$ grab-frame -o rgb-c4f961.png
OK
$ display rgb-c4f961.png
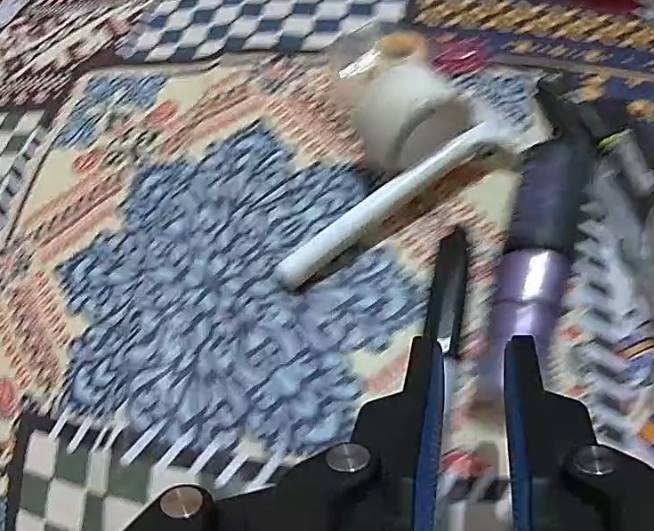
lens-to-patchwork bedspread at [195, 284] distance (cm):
18.3
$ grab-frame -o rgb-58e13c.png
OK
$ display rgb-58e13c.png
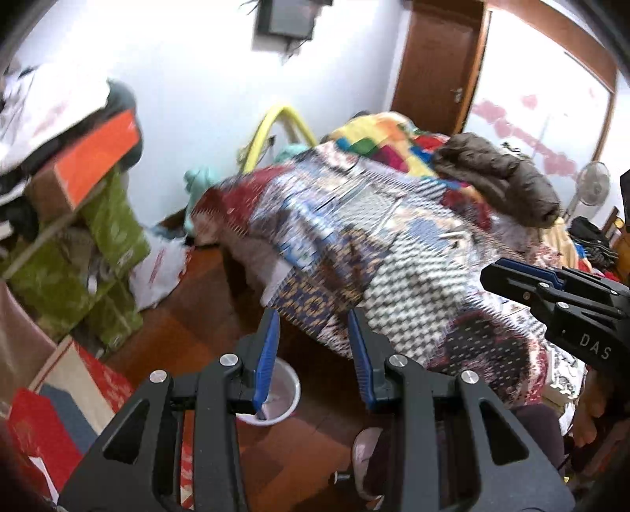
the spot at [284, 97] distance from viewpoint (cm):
126.9
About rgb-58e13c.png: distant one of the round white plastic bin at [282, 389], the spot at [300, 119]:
spot at [300, 119]
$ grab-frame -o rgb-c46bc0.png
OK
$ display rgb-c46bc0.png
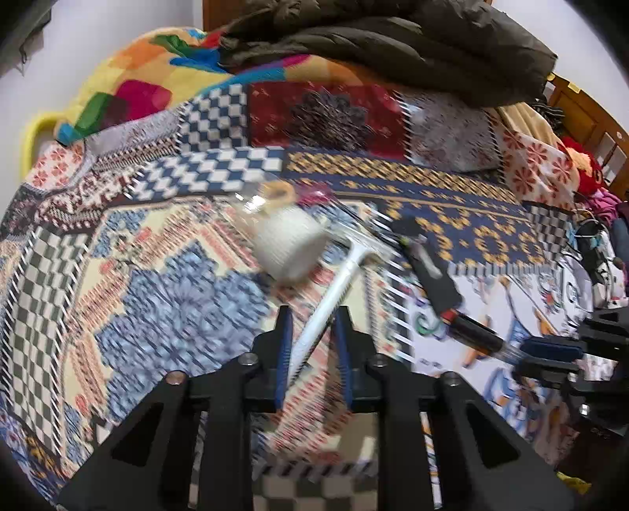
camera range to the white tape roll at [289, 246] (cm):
11.0
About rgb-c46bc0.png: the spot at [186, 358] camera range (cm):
10.7
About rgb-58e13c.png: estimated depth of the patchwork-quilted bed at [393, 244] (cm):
50.1
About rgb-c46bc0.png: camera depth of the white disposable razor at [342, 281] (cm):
13.2
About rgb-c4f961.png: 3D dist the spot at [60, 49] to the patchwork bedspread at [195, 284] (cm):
19.5
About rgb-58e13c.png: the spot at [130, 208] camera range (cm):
47.7
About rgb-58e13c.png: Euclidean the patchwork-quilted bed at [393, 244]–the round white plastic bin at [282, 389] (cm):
51.4
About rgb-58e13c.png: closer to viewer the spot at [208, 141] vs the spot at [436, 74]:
spot at [208, 141]
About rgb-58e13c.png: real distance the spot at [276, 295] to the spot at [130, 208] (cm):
44.1
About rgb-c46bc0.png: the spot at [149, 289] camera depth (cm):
12.5
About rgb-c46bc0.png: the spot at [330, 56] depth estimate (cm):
23.2
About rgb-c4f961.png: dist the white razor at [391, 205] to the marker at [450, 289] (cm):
3.4
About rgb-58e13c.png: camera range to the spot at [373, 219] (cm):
56.0
